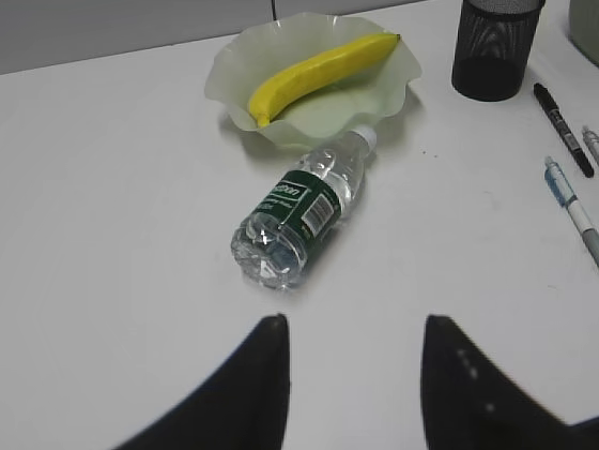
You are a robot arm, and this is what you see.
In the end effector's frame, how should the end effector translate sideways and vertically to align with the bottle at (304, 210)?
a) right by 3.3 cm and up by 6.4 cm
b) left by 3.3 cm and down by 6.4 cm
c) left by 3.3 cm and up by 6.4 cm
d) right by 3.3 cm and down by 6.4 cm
b
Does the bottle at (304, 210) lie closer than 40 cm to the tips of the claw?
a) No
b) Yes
b
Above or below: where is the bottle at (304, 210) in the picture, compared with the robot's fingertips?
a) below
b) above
b
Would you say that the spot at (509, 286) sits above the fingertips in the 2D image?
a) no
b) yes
b
